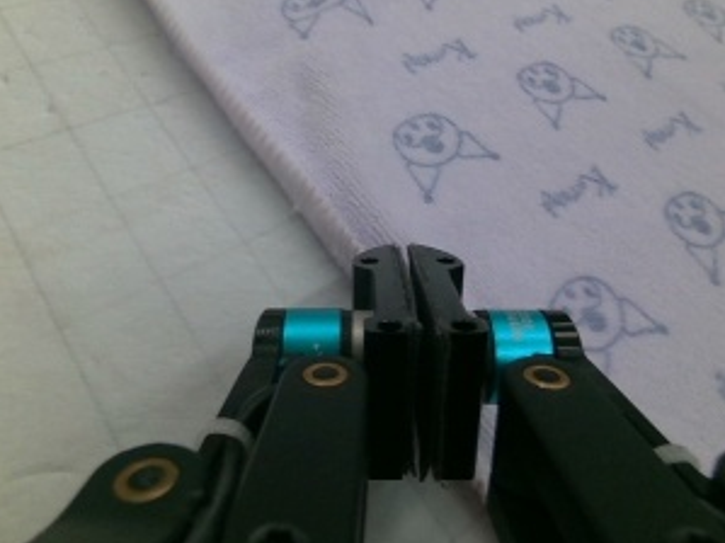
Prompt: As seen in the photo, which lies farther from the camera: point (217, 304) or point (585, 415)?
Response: Point (217, 304).

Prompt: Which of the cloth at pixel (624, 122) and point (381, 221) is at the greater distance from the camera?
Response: The cloth at pixel (624, 122).

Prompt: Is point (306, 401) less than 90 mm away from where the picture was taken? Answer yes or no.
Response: Yes.

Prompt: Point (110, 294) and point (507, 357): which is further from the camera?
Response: Point (110, 294).

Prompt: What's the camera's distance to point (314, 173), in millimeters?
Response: 129 mm.

